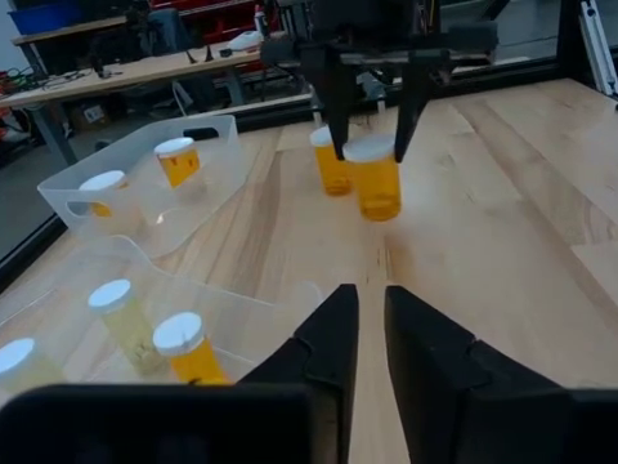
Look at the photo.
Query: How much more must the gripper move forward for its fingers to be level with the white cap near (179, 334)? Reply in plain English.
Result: Counting only the direction the gripper points, the white cap near (179, 334) is ahead of the jaw tips by 93 mm.
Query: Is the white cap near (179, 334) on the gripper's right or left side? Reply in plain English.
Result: Compared with the jaws, the white cap near (179, 334) is off to the left.
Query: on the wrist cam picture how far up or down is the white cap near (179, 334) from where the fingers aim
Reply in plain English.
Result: Looking through the wrist camera, the vertical separation between the gripper's forward line and the white cap near (179, 334) is 69 mm down.
